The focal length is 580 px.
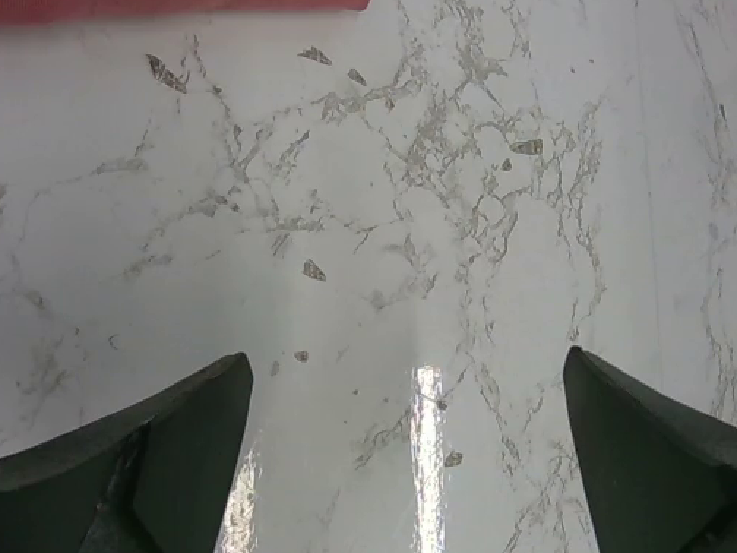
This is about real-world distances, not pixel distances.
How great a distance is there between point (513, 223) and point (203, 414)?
21.3 centimetres

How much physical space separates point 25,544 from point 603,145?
349mm

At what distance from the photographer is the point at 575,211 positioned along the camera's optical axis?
32.0 cm

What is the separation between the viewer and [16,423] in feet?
0.56

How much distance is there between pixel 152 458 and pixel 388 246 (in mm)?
166

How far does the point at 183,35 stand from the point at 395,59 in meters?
0.10

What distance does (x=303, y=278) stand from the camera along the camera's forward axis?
0.742ft

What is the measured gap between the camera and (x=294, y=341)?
22.0cm

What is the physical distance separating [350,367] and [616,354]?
176mm

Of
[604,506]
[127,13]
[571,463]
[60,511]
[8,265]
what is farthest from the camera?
[571,463]

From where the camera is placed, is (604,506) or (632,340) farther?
(632,340)

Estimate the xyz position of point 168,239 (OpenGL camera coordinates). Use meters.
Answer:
(-0.068, 0.013, -0.202)

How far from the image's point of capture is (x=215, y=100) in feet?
0.72

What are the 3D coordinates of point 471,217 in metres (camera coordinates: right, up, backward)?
(0.050, 0.029, -0.277)

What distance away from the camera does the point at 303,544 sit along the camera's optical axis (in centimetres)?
21.0

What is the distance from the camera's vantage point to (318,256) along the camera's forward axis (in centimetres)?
23.1

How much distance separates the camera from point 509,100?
0.30 m

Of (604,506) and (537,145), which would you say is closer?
(604,506)

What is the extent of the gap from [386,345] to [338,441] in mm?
44

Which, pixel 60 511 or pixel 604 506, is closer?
pixel 60 511

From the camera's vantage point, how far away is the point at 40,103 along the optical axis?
0.19 meters

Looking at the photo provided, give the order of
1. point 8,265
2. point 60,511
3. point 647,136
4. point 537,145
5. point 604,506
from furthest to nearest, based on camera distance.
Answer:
1. point 647,136
2. point 537,145
3. point 8,265
4. point 604,506
5. point 60,511

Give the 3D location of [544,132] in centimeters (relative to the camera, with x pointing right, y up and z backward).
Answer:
(9.8, 8.0, -31.5)
